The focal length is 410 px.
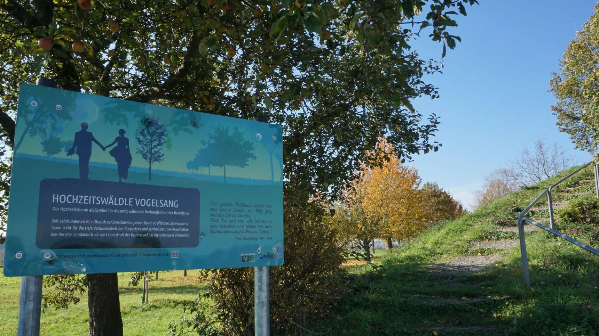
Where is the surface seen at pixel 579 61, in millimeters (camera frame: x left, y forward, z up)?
(-13591, 19582, 5165)

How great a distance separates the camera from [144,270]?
7.76 feet

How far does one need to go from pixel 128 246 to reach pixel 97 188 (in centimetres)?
38

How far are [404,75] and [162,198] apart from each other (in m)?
2.40

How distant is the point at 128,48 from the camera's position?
216 inches

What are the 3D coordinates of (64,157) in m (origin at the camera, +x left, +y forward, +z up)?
(1.31, 2.28, 0.06)

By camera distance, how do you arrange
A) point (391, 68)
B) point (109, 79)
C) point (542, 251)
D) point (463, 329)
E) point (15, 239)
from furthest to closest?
point (542, 251) → point (109, 79) → point (463, 329) → point (391, 68) → point (15, 239)

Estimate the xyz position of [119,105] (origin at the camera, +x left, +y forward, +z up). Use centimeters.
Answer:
(114, 258, 40)

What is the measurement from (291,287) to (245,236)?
137 inches

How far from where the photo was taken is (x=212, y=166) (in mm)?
2817

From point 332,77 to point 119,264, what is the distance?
4787 millimetres

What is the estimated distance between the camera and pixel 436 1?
335 centimetres

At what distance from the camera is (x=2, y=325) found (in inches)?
536

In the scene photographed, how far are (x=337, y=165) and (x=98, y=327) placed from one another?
13.7ft

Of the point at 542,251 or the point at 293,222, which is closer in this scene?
the point at 293,222

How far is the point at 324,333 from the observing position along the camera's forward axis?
5.72m

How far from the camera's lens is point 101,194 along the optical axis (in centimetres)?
233

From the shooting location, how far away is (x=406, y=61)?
4.64 metres

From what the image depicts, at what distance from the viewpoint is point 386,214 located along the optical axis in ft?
74.2

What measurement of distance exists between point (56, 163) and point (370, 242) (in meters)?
24.5

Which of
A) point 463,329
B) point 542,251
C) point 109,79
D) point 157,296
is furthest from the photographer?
point 157,296

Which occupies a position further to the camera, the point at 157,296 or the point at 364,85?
the point at 157,296

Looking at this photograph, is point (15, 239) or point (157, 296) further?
point (157, 296)
